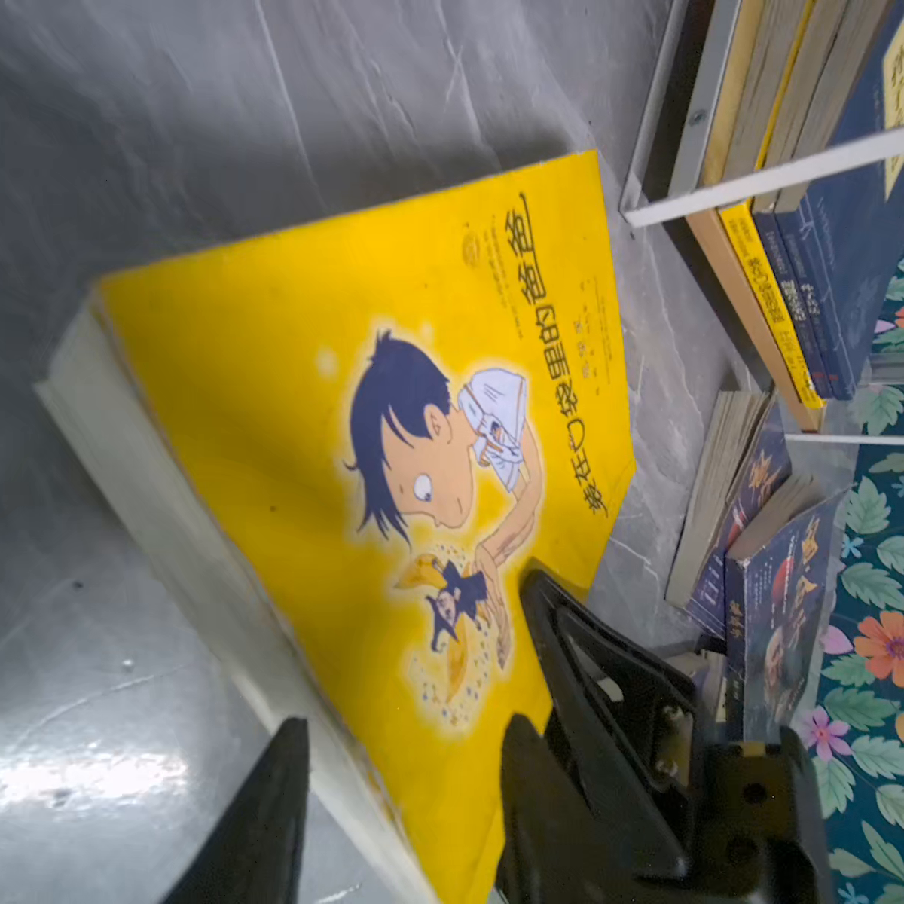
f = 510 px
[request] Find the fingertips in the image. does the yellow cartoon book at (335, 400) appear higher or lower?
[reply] In the image, the yellow cartoon book at (335, 400) appears higher than the fingertips.
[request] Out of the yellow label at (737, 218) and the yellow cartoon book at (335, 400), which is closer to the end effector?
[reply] the yellow cartoon book
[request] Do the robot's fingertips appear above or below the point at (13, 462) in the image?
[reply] In the image, the robot's fingertips are below the point at (13, 462).
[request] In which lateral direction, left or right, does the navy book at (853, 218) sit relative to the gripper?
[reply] From what I can see, right.
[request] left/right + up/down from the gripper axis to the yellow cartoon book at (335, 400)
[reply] It's 16 mm to the left and 47 mm up in the gripper's frame.
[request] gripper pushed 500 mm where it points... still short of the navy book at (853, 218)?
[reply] no
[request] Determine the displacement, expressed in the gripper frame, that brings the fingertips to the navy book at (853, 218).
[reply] In gripper coordinates, the offset from the fingertips to the navy book at (853, 218) is 234 mm to the right, 74 mm up and 222 mm forward.
